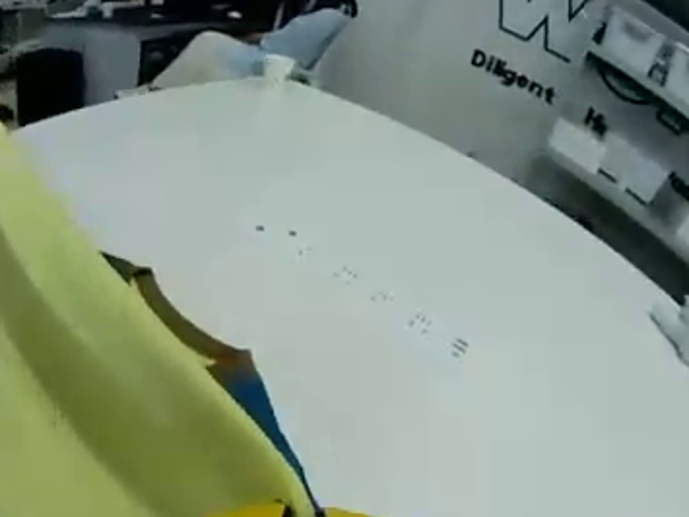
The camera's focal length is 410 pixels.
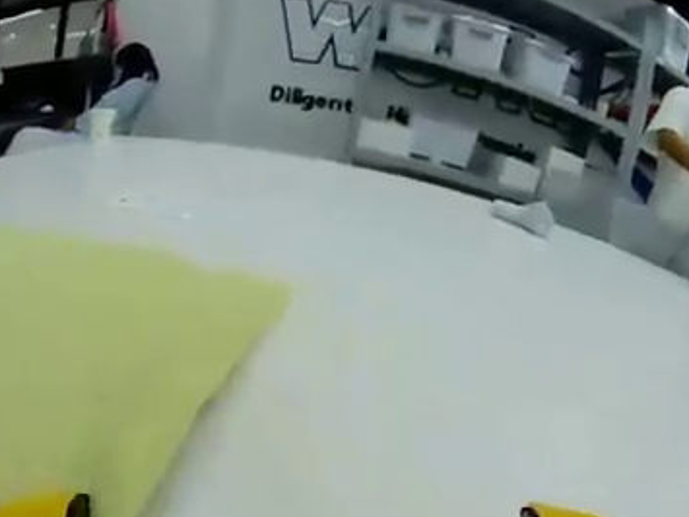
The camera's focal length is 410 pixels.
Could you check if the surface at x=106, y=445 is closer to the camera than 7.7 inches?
Yes.
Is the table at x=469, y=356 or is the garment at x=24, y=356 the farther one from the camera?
table
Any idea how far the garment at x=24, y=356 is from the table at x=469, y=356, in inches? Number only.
10.1
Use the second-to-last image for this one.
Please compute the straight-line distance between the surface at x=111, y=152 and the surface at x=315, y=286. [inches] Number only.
13.7
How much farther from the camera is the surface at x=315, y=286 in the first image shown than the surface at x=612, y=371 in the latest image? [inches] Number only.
3.5
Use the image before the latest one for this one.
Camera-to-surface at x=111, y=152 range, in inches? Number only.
18.7
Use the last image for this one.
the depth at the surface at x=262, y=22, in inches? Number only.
90.8
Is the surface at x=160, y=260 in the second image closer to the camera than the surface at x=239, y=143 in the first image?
Yes.
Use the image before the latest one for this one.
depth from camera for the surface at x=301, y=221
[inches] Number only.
17.8
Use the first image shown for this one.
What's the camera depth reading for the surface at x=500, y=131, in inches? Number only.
90.1
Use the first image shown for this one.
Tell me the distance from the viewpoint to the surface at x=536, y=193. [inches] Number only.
87.2
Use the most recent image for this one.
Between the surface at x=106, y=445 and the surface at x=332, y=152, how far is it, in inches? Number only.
101.3
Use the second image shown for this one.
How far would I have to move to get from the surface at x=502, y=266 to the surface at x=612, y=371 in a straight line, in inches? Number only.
8.0
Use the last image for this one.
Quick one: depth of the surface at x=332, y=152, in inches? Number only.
101.6
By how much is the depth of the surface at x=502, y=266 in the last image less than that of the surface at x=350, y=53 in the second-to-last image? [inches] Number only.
77.5
